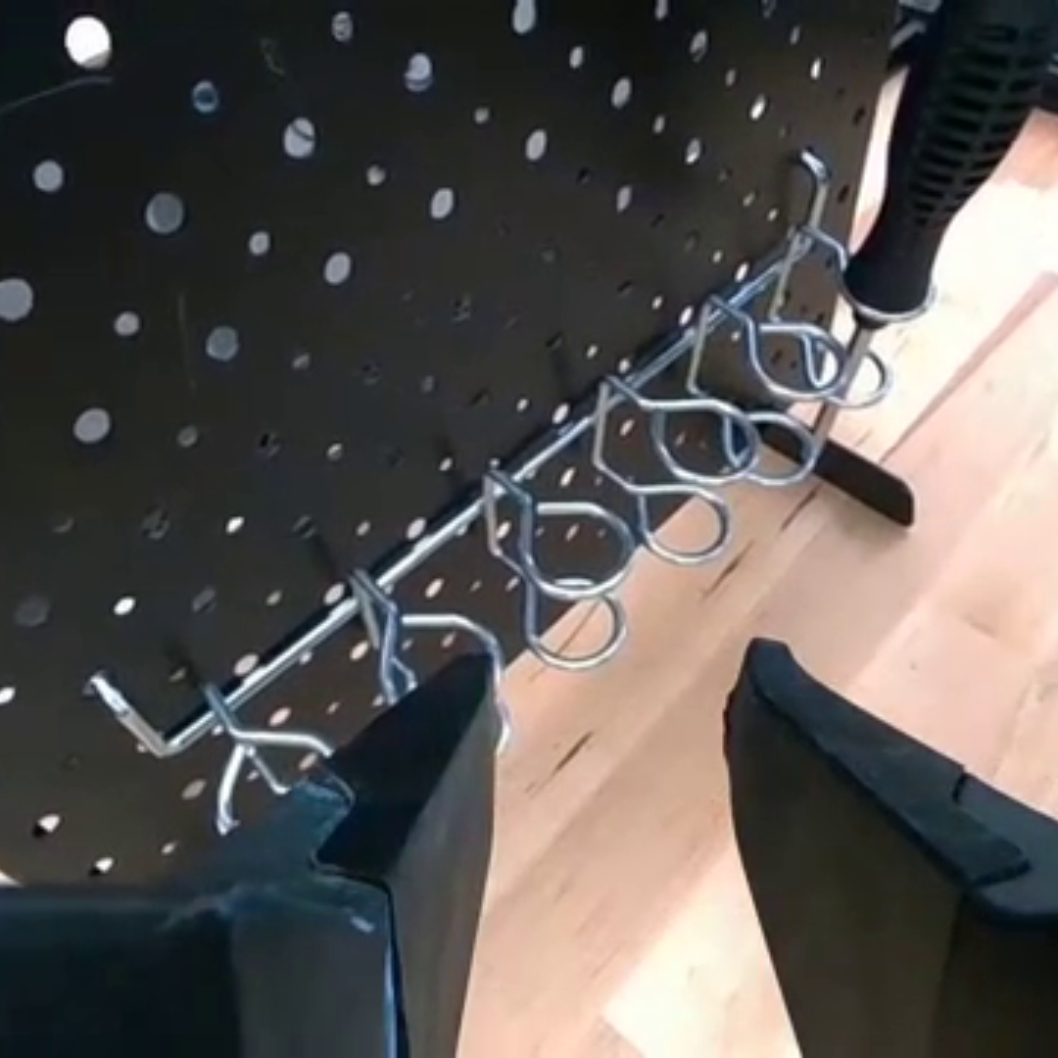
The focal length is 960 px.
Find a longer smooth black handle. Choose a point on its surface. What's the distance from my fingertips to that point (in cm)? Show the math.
Where the fingertips would meet: at (619, 705), depth ≈ 11.0 cm
Longer smooth black handle: at (988, 42), depth ≈ 20.2 cm
Forward = object depth - fingertip depth = 20.2 - 11.0 = 9.2 cm
Right of the fingertips ≈ 8.8 cm
Down from the fingertips ≈ -12.6 cm
Distance = √(forward² + right² + down²) = √(9.2² + 8.8² + (-12.6)²) = 17.9 cm
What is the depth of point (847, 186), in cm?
29.9
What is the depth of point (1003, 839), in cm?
6.5
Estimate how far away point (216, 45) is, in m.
0.138
